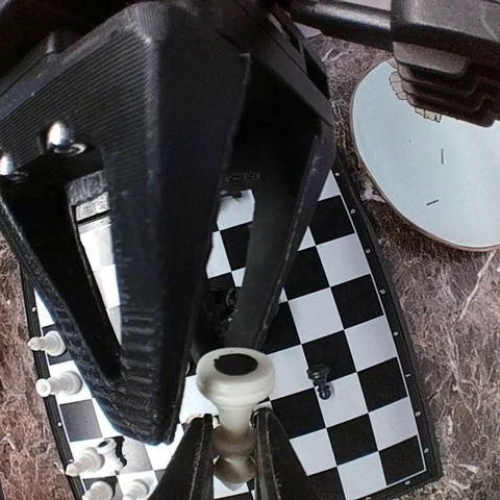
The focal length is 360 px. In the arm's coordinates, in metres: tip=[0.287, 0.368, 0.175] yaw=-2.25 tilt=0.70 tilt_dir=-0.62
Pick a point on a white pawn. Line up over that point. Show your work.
White pawn: pixel (51, 343)
Spot straight below the gripper: (247, 377)
Gap right in the picture ≈ -0.144 m
Gap up in the picture ≈ 0.021 m
Picture right, in the arm's axes = (cos(yaw), sin(yaw)) = (cos(-2.25), sin(-2.25)) = (-0.628, -0.778)
Picture up, in the arm's axes = (-sin(yaw), cos(yaw)) = (0.778, -0.628)
Move = gap right × picture right + gap up × picture up = -0.144 × (-0.628, -0.778) + 0.021 × (0.778, -0.628) = (0.107, 0.099) m
New position = tip + move = (0.287, 0.368) + (0.107, 0.099) = (0.394, 0.467) m
Length of the move = √(0.107² + 0.099²) = 0.146 m
Lined up to begin with (within 0.02 m)? 0.146 ≥ 0.02, so no
